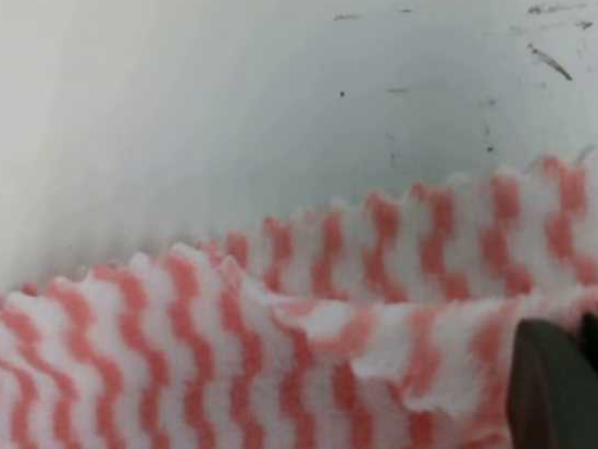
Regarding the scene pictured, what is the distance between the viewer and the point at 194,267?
171 mm

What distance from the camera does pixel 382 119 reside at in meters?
0.182

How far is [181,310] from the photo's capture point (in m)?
0.168

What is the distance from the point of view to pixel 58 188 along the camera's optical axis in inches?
8.67

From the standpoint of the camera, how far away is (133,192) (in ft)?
0.683

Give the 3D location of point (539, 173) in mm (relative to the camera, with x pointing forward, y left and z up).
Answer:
(149, -54, 11)

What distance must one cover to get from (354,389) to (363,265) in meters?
0.029

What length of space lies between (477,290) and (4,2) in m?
0.210

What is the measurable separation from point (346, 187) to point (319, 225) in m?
0.015

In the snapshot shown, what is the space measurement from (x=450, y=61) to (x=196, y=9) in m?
0.087

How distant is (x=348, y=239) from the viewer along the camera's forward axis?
0.531ft

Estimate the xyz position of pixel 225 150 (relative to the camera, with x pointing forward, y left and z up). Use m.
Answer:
(0.199, 0.022, 0.022)

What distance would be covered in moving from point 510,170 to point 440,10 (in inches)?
1.99

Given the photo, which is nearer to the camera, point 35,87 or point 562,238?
point 562,238

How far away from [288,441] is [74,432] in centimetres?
6.0

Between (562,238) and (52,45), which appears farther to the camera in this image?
(52,45)

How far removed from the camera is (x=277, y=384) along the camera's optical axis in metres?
0.156

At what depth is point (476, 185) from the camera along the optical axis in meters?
0.154

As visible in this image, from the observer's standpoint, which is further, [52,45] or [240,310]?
[52,45]

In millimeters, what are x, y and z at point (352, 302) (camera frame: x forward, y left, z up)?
(156, -13, -18)

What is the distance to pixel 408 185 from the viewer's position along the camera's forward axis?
6.86 inches
